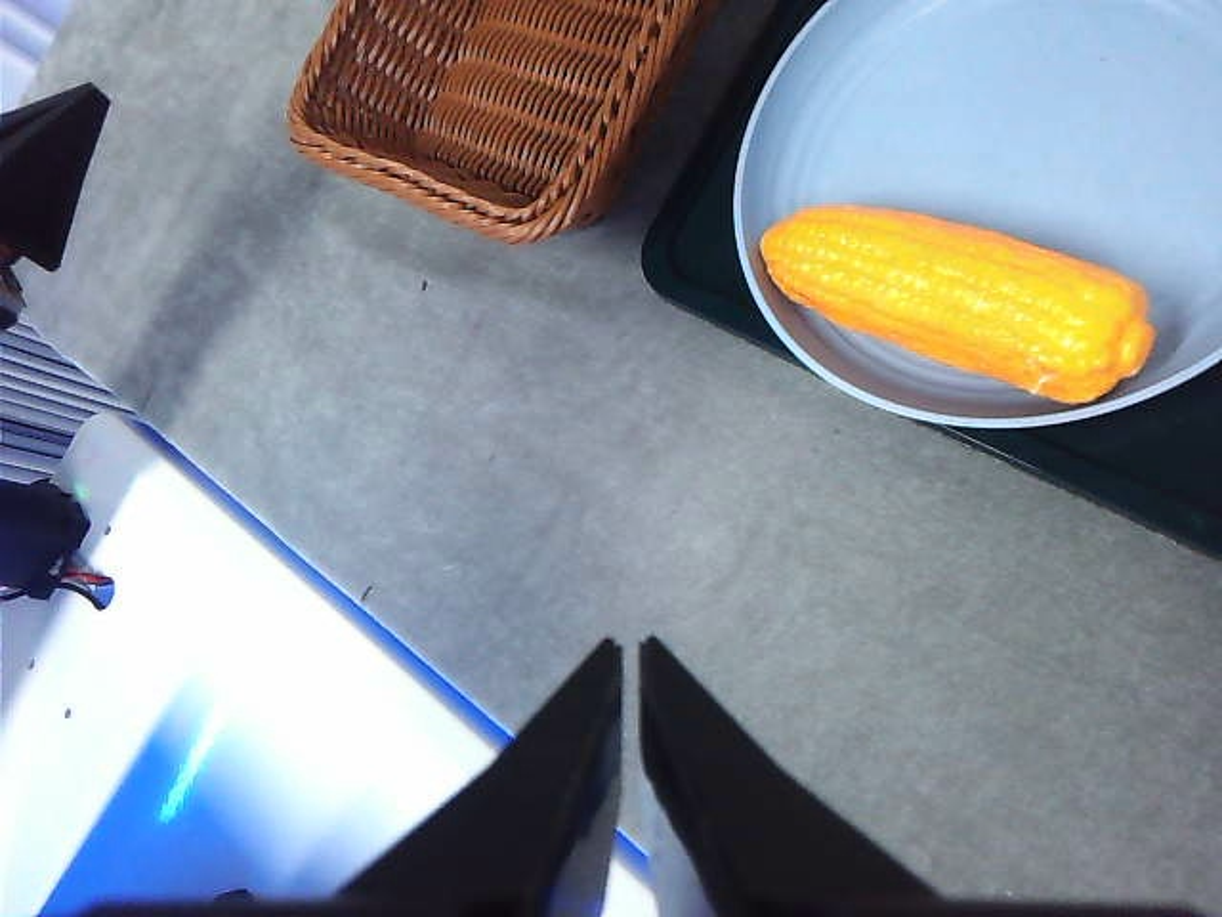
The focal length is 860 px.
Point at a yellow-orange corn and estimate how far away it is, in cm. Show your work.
Location: (978, 300)
Opposite edges: (769, 230), (1146, 356)
Apparent size = √((1146 - 769)² + (356 - 230)²) = 397 px
True size ≈ 13.2 cm
Depth = focal length × true size / apparent size = 860 × 13.2 / 397 = 28.6 cm
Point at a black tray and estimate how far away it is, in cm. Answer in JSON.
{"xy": [1148, 459], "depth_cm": 28.0}
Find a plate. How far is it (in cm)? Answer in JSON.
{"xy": [1051, 123], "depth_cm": 31.7}
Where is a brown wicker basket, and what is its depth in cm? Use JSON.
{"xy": [493, 113], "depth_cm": 42.8}
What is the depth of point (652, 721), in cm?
9.6
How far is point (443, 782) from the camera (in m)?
0.367
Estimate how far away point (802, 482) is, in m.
0.333
